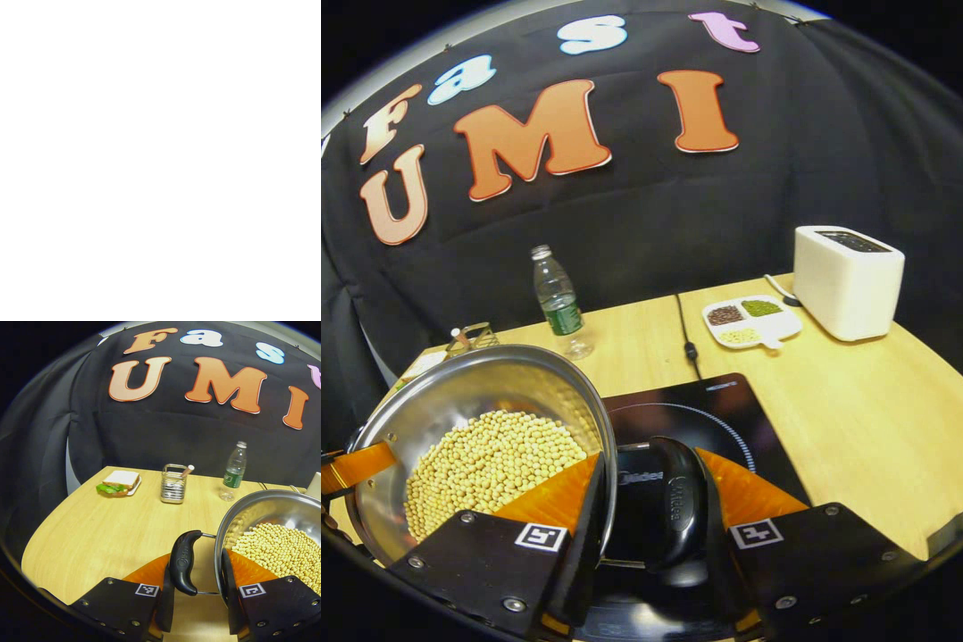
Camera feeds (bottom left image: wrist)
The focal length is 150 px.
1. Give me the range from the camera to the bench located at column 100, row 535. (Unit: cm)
Approx. 31.2 centimeters.
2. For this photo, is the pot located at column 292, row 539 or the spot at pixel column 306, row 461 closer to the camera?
The pot located at column 292, row 539.
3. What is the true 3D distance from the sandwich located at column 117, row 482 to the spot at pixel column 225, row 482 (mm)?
Approx. 362 millimeters.
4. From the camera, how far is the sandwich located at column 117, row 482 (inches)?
Approx. 18.2 inches.
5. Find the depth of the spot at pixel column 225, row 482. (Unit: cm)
Approx. 44.1 centimeters.
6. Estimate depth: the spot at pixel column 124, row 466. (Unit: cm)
Approx. 83.6 centimeters.
